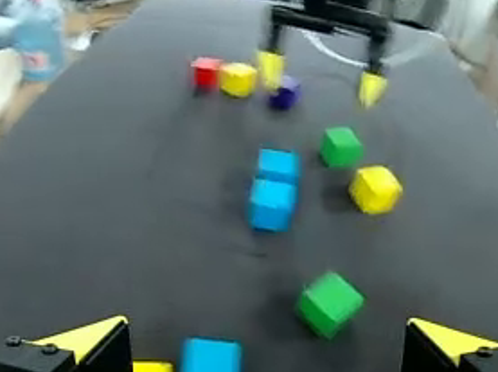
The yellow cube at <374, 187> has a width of 4.9 cm.
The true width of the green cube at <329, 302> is 3.9 cm.
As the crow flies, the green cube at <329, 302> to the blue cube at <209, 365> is 9.3 cm.
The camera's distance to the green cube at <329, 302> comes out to 25.2 cm.
